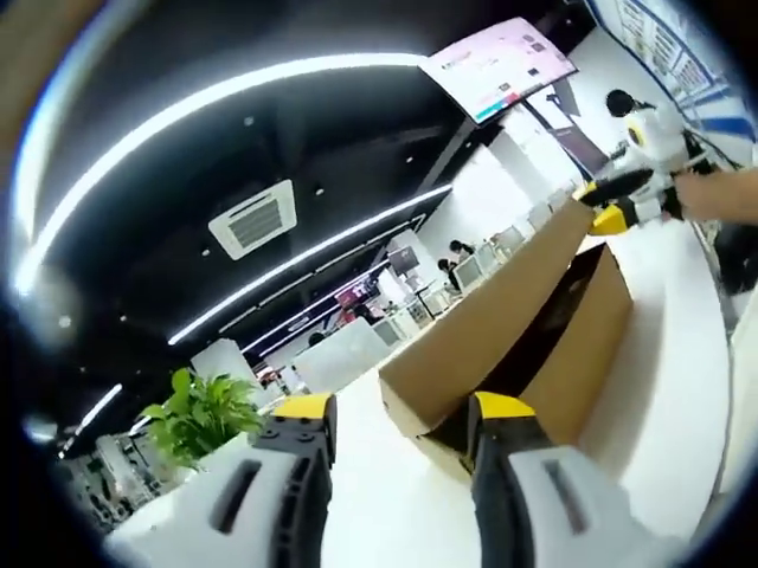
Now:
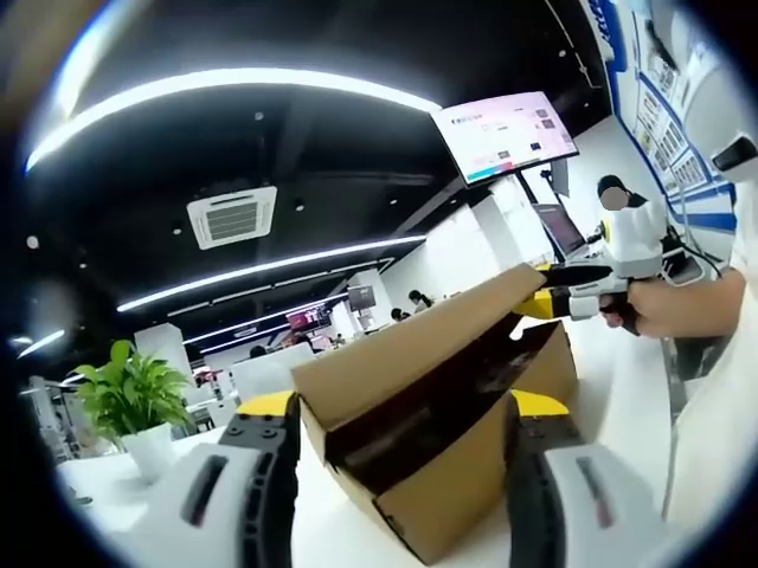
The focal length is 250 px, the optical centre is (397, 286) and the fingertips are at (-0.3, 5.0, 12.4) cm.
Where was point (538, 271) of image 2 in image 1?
[579, 201]
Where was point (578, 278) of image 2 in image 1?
[625, 189]
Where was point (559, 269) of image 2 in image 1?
[605, 184]
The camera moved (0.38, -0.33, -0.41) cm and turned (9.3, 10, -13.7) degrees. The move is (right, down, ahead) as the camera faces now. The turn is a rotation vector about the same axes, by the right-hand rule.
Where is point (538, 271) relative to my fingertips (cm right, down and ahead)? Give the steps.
Same point in image 1: (579, 201)
Lens distortion: too large to triangulate
Depth by eye ~ 28.5 cm
Right of the camera ~ 18.1 cm
Down from the camera ~ -1.9 cm
From the fingertips = (right, down, depth) - fingertips = (18.1, -1.9, 28.5) - (-0.3, 5.0, 12.4) = (18.4, -6.9, 16.1) cm
Would the fingertips close on that exact spot? no
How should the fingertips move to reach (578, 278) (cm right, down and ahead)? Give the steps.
Same point in image 1: (625, 189)
Lens distortion: too large to triangulate
Depth by eye ~ 25.0 cm
Right of the camera ~ 22.4 cm
Down from the camera ~ -1.0 cm
From the fingertips = (right, down, depth) - fingertips = (22.4, -1.0, 25.0) - (-0.3, 5.0, 12.4) = (22.7, -6.0, 12.6) cm
Would the fingertips close on that exact spot? no
